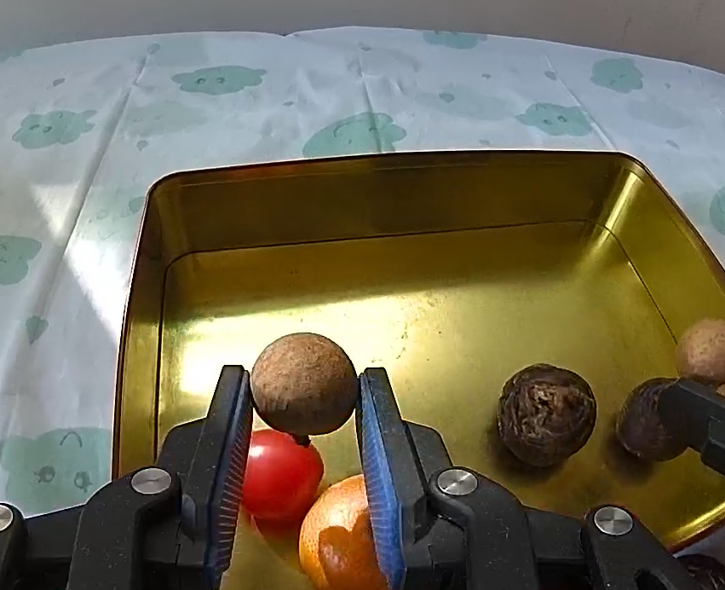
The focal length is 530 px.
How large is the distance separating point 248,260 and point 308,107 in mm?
141

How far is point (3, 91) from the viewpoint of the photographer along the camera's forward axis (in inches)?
12.99

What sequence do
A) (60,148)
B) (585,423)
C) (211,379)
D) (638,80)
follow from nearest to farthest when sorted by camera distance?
1. (585,423)
2. (211,379)
3. (60,148)
4. (638,80)

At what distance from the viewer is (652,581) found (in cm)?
6.0

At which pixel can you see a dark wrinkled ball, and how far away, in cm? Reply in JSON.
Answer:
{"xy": [546, 416], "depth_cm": 17.6}

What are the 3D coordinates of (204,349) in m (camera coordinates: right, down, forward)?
(-0.065, 0.023, 0.209)

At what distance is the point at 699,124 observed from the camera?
1.236 feet

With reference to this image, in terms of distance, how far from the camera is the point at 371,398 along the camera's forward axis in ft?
0.36

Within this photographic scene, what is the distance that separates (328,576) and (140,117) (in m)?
0.30

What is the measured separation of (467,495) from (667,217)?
20.5 cm

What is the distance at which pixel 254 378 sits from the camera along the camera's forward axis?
0.12 meters

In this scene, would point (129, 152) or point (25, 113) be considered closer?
point (129, 152)

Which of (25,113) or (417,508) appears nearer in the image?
(417,508)

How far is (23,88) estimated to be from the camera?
33.3 cm

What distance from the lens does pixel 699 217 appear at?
294 millimetres

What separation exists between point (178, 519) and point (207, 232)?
0.17m

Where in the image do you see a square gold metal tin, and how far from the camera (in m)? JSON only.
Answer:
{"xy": [384, 197], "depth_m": 0.236}

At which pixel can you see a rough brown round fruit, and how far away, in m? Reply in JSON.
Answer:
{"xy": [303, 384], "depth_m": 0.111}

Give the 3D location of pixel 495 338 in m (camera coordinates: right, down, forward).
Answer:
(0.059, 0.020, 0.226)

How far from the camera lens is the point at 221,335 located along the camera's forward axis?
21.4cm
